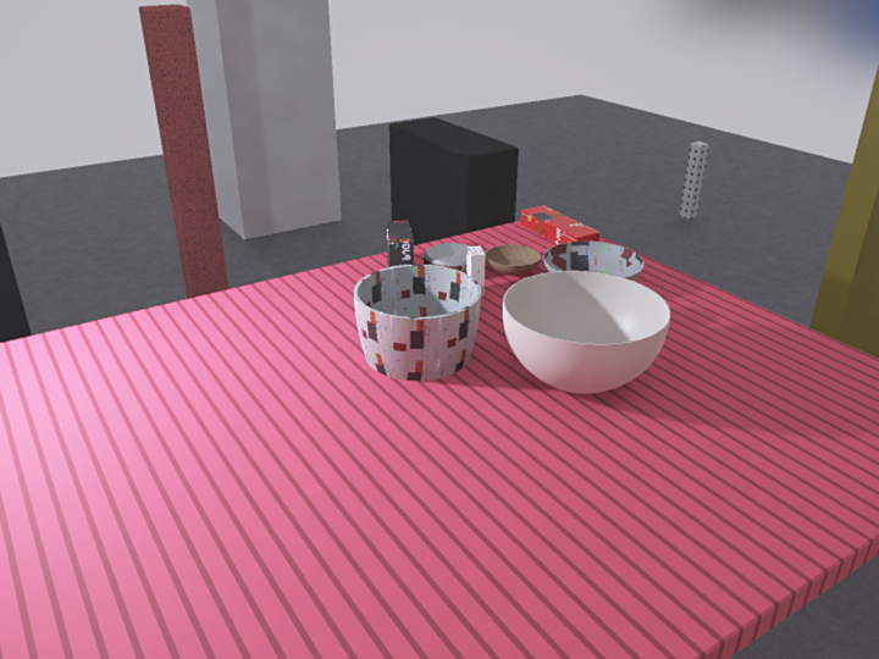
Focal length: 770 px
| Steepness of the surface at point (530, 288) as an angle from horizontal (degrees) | 86 |
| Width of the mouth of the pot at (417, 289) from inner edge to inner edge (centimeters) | 14.5 |
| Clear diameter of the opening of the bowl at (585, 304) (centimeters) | 18.7 |
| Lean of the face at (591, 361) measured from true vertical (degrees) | 7 |
